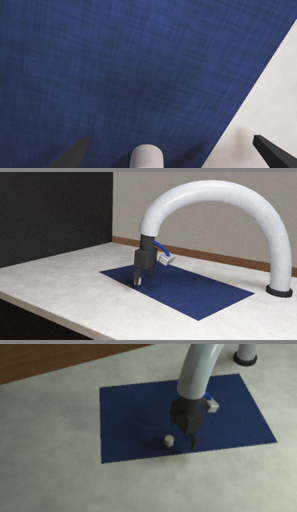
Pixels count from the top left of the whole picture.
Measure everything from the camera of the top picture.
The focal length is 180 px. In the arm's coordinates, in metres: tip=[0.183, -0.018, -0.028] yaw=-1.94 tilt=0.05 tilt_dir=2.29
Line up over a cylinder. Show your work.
Cylinder: at (146, 157)
Going straight down, the gripper lands at: (166, 120)
Error right in the picture ≈ -0.015 m
Error up in the picture ≈ -0.022 m
Picture right, in the arm's axes = (cos(yaw), sin(yaw)) = (cos(-1.94), sin(-1.94)) = (-0.361, -0.933)
Picture up, in the arm's axes = (-sin(yaw), cos(yaw)) = (0.933, -0.361)
Move = error right · picture right + error up · picture up = -0.015 · (-0.361, -0.933) + (-0.022) · (0.933, -0.361) = (-0.015, 0.022) m
New position = tip + move = (0.183, -0.018) + (-0.015, 0.022) = (0.168, 0.004) m
Length of the move = √((-0.015)² + 0.022²) = 0.027 m
Lined up to begin with (within 0.02 m)? 0.027 ≥ 0.02, so no
